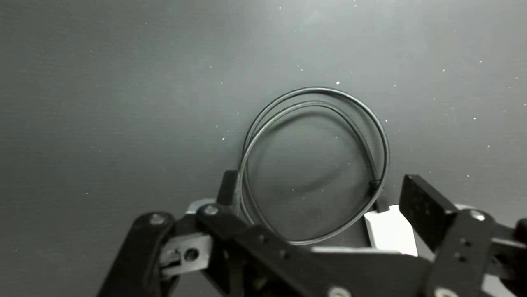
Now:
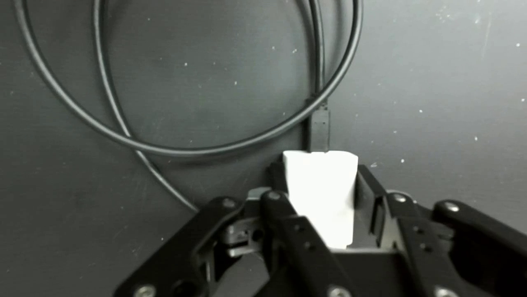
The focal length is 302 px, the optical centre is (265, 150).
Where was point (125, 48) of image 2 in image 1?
[260, 192]
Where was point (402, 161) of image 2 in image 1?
hidden
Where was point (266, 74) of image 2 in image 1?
[337, 180]
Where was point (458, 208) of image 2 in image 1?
on the gripper
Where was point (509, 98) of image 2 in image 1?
[480, 148]
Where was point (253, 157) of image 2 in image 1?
[343, 226]
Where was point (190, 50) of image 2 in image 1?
[293, 182]
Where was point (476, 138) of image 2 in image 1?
[468, 176]
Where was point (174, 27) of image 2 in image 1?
[282, 173]
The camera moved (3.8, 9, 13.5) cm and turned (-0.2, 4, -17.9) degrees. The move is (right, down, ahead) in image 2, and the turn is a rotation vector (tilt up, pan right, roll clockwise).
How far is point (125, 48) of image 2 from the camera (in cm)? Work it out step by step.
Same point in image 1: (260, 192)
Lens distortion: small
Without the rotation = (260, 192) rotated by (0.2, -4, 17.9) degrees = (227, 184)
Disparity in y = 184 - 48 = 136 px
Pixels from centre = 184 - 150 = 34 px
Depth = (focal length × move down - pixels from centre × move ahead) / disparity = (302 × 9 - 34 × 13.5) / 136 = (2718 - 459) / 136 = 2259 / 136 = 16.6 cm
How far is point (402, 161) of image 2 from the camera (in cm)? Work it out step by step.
Same point in image 1: hidden, so can't triangulate
Estimated depth ≈ 18.2 cm
